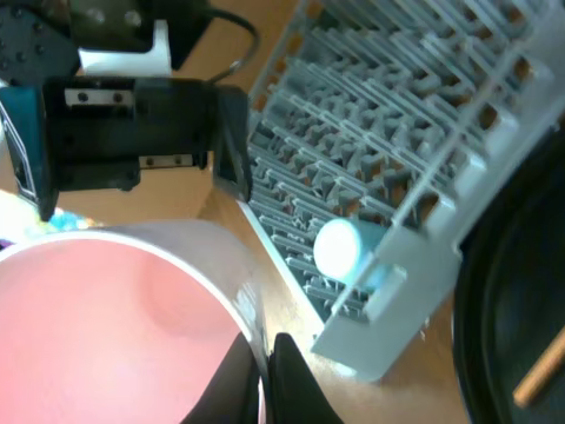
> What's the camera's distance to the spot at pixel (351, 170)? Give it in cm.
53.1
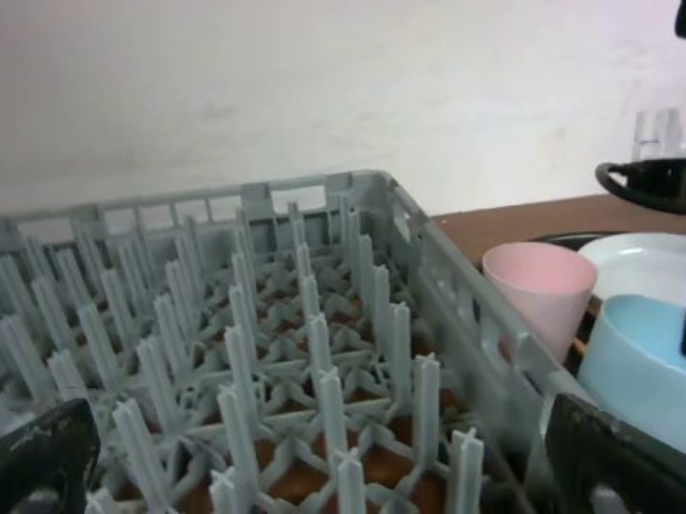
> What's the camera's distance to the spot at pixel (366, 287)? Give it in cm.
42.6
